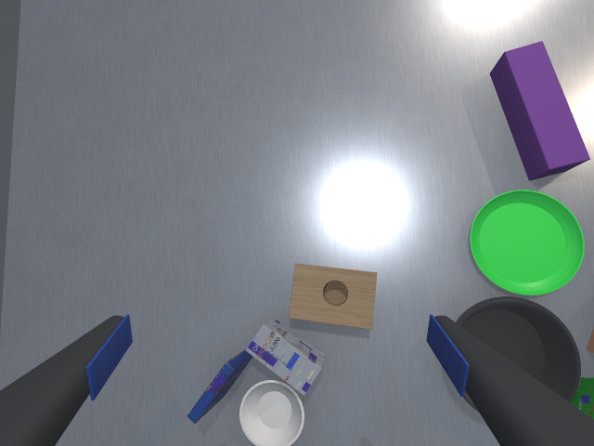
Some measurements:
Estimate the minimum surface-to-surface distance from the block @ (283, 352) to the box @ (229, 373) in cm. 2
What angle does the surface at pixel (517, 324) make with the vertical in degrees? 90
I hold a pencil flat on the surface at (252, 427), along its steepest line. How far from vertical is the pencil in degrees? 40
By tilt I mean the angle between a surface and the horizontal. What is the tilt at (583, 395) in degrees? 90
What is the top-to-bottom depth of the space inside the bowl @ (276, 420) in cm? 2
